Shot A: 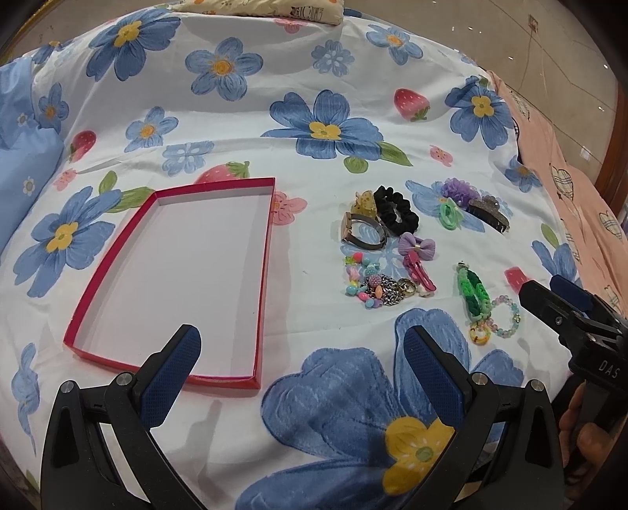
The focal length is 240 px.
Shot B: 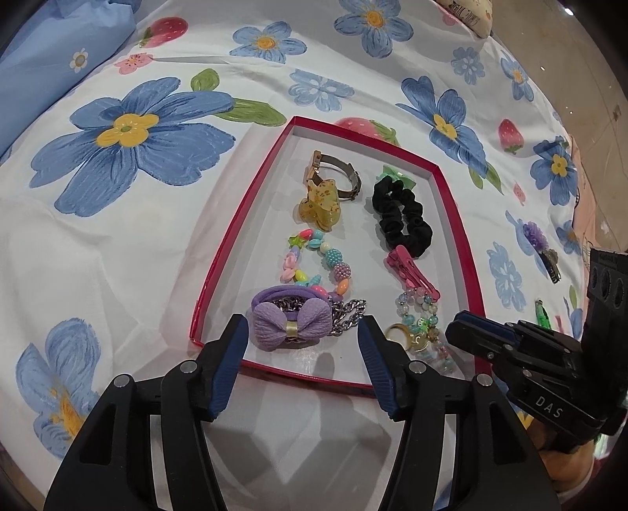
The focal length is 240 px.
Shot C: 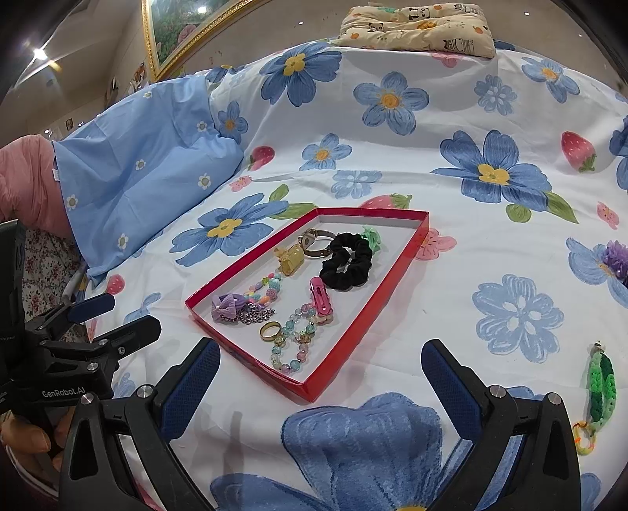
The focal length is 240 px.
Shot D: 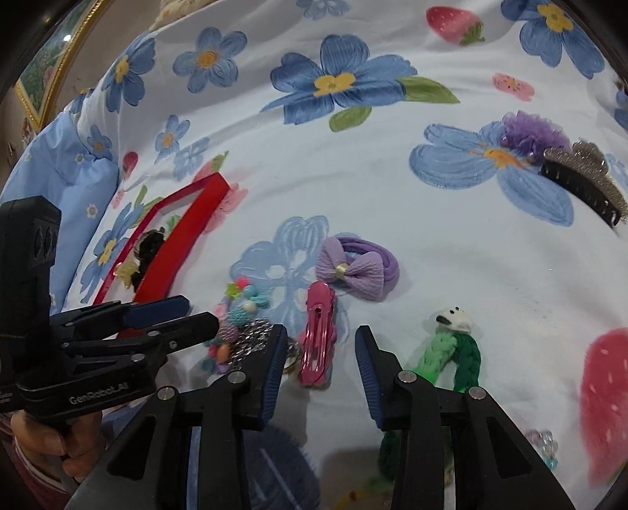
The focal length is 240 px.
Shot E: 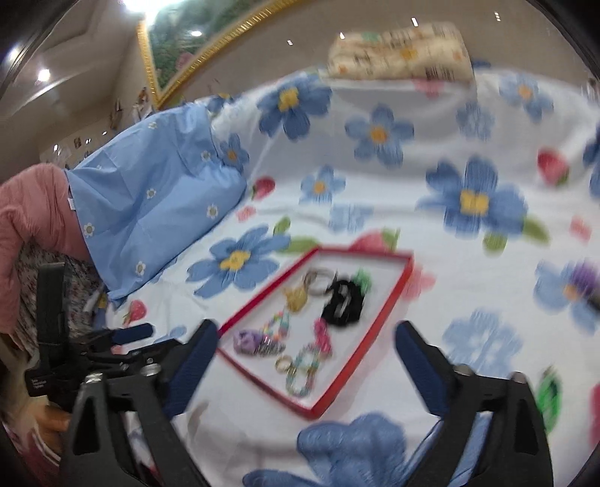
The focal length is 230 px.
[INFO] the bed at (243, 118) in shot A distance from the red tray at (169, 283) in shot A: 43 cm.
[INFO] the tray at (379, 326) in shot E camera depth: 27 cm.
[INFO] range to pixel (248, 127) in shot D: 35 cm.
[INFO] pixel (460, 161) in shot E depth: 45 cm.
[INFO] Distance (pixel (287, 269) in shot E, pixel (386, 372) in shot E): 27 cm.
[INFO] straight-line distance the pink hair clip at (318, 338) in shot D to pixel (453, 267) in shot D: 9 cm.
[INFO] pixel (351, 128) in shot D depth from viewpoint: 24 cm.
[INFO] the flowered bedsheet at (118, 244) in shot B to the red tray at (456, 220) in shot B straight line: 32 cm.
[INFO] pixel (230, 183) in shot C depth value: 69 cm.
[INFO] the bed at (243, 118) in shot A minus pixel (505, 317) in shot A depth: 27 cm.
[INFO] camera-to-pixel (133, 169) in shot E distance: 66 cm.
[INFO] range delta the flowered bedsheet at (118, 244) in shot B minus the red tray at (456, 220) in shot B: -9 cm.
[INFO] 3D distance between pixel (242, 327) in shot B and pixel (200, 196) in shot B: 13 cm.
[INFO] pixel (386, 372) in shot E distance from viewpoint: 22 cm.
